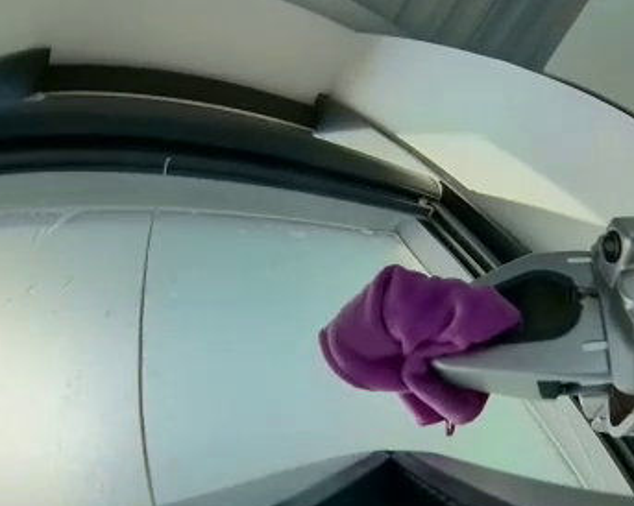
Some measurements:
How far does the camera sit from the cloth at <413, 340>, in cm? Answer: Around 13.6 cm.
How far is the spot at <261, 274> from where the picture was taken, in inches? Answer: Around 11.8 in.
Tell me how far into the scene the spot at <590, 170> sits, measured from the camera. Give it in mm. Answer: Around 269 mm.
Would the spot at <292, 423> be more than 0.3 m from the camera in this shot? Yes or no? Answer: No.
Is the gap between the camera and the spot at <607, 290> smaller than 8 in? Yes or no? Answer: Yes.
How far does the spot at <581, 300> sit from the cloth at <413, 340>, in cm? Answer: Around 9.6 cm.
